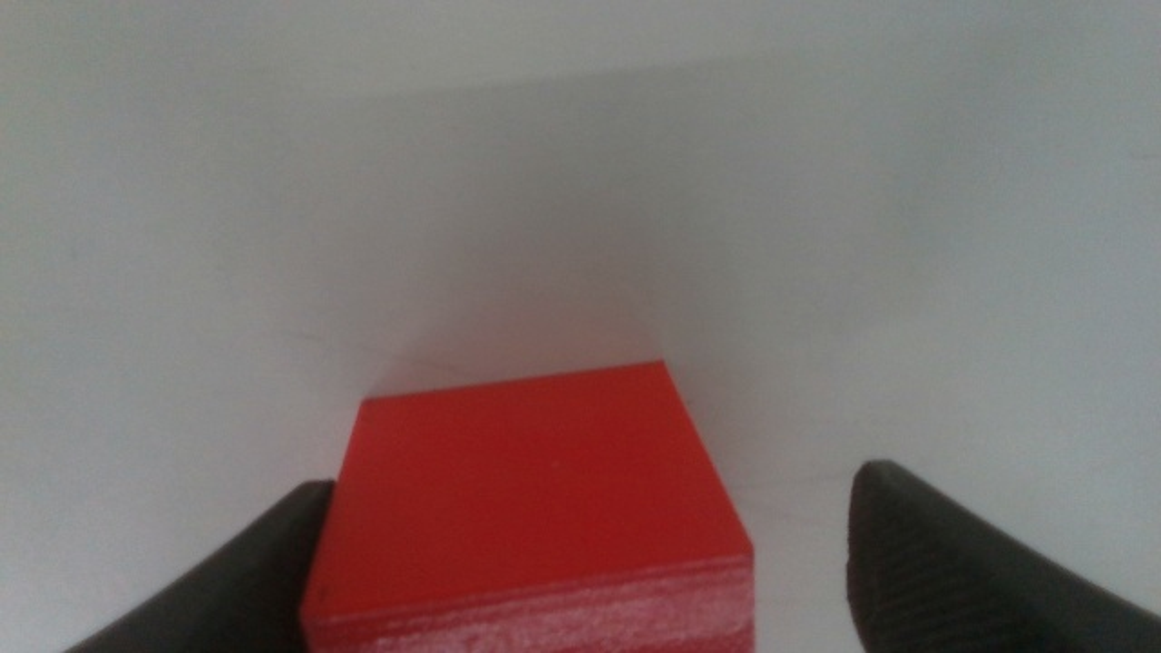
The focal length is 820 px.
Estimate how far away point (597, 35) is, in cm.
11.6
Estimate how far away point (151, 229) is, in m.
0.119
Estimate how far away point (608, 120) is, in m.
0.121
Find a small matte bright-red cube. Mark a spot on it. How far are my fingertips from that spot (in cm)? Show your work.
Where the fingertips would meet: pixel (615, 527), depth ≈ 11.9 cm
Small matte bright-red cube: pixel (534, 532), depth ≈ 9.8 cm
Forward = object depth - fingertip depth = 9.8 - 11.9 = -2.1 cm
Right of the fingertips ≈ -1.0 cm
Down from the fingertips ≈ -0.4 cm
Distance = √(forward² + right² + down²) = √((-2.1)² + (-1.0)² + (-0.4)²) = 2.4 cm
